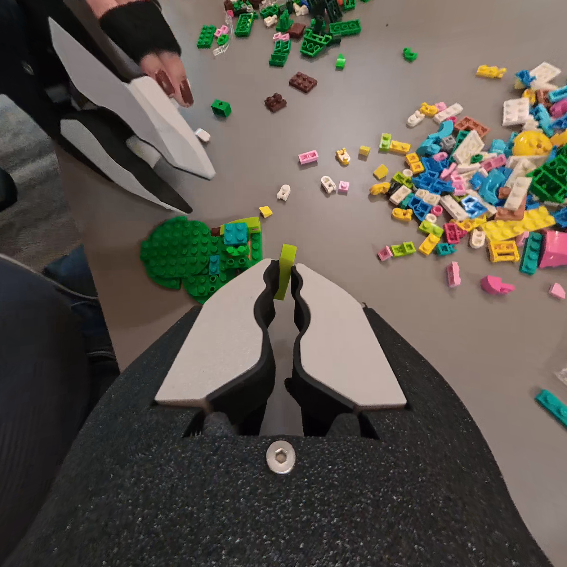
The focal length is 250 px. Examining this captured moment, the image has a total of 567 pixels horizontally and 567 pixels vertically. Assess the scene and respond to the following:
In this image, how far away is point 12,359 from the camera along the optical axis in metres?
0.189

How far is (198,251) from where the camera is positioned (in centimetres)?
19.5

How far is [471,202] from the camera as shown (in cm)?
18.4

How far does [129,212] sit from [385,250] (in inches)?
8.61

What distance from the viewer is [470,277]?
0.576ft

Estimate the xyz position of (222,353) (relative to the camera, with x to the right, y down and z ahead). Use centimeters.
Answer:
(-1.8, 2.1, 7.6)

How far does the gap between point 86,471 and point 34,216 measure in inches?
64.52

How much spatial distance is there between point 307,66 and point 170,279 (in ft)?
0.844

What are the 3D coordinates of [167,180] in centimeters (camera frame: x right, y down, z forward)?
(-10.6, -9.4, 22.9)

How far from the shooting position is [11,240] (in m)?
1.149

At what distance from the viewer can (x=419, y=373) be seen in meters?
0.070

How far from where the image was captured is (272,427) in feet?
0.517

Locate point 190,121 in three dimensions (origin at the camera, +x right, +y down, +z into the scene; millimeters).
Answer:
(-93, -161, 250)

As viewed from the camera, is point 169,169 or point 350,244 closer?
point 350,244

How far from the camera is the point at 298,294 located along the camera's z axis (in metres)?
0.101

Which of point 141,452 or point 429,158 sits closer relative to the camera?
point 141,452

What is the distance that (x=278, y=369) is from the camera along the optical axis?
169 millimetres

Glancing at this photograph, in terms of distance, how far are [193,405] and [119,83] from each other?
15.6 cm

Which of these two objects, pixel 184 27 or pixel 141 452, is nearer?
pixel 141 452

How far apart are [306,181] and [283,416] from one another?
18.2 centimetres

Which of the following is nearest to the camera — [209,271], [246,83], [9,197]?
[209,271]

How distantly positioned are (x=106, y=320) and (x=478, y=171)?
31.1cm

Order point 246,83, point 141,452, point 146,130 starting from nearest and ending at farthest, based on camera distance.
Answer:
point 141,452 → point 146,130 → point 246,83
